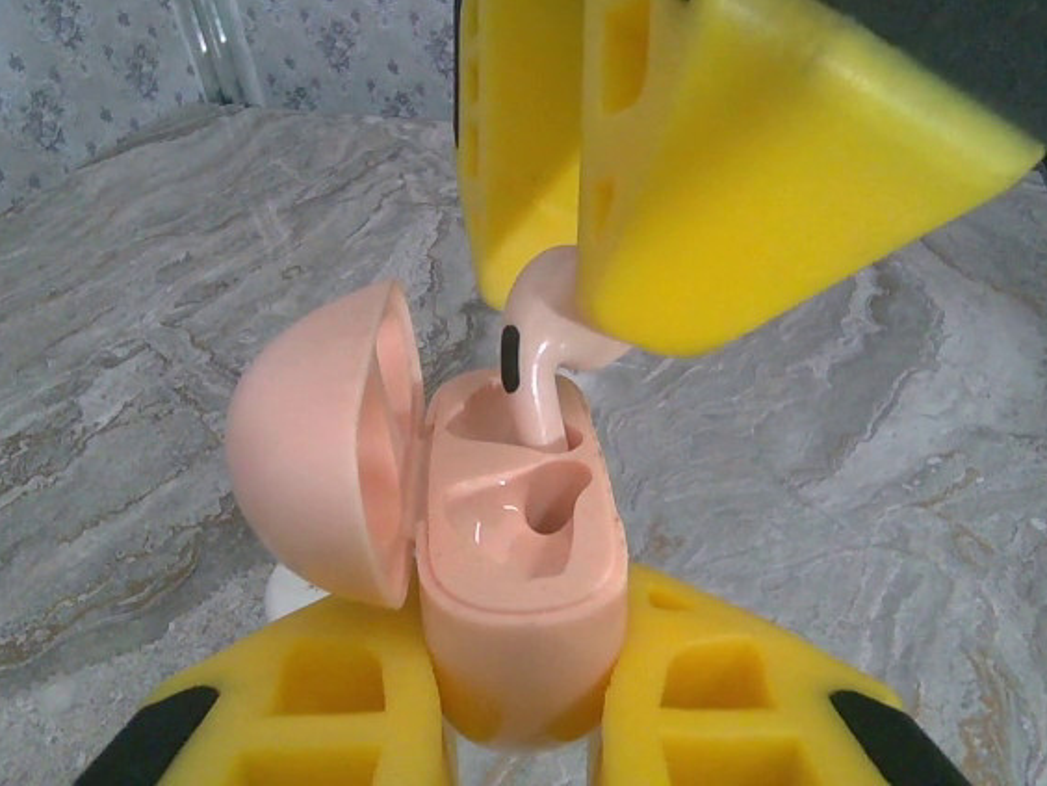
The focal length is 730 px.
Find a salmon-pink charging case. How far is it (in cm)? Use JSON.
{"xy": [355, 484], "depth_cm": 6.1}
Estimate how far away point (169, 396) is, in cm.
36.3
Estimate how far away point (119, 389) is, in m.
0.369
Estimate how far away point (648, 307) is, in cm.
7.6
